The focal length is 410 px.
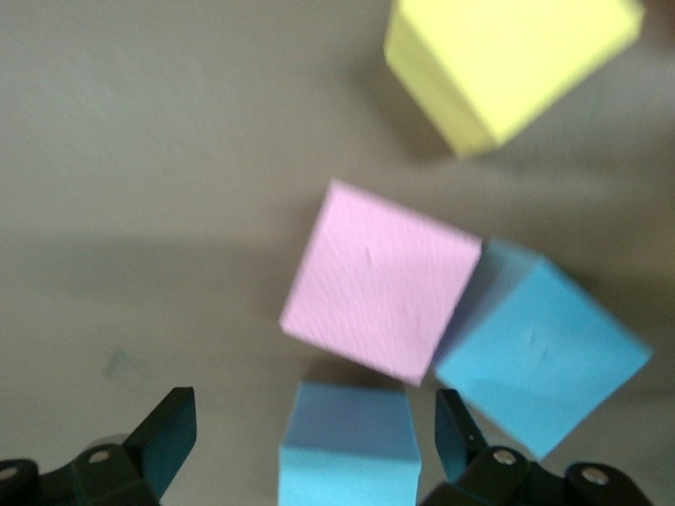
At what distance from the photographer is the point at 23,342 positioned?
233mm

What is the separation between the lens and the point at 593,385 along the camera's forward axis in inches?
6.68

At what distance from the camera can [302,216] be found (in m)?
0.21

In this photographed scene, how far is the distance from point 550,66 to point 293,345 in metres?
0.17

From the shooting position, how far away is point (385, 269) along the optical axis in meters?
0.16

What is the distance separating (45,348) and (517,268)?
0.26m

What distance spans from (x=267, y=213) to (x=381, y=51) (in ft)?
0.33

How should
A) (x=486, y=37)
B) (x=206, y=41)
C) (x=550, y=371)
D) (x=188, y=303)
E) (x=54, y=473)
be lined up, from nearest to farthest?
(x=54, y=473) < (x=486, y=37) < (x=550, y=371) < (x=206, y=41) < (x=188, y=303)

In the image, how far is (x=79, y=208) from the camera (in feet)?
0.72

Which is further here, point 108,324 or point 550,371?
point 108,324

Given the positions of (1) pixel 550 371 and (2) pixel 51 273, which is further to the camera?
(2) pixel 51 273

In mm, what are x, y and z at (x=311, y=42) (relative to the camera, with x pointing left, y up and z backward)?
(15, 107, -202)

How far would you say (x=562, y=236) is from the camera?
212mm

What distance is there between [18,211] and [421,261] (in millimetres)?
218

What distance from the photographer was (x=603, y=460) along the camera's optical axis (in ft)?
0.76

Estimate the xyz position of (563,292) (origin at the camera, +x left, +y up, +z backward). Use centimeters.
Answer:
(-9.0, -1.4, -16.3)

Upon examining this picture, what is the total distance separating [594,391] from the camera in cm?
17.0

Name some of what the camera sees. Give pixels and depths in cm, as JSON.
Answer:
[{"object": "light blue block", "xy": [348, 447], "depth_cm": 17.8}]
